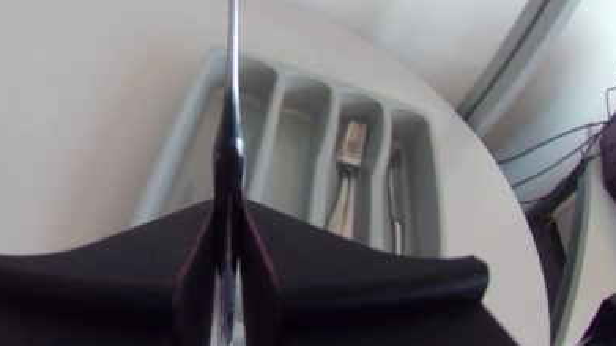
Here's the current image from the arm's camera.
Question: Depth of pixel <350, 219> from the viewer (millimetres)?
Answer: Depth: 373 millimetres.

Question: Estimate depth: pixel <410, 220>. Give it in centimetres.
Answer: Around 39.6 centimetres.

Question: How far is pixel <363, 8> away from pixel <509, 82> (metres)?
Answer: Estimated: 0.326 metres.

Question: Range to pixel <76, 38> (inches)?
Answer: 15.5 inches from the camera.

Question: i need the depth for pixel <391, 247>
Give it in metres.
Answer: 0.373 metres or so.

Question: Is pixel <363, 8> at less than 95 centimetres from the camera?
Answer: yes

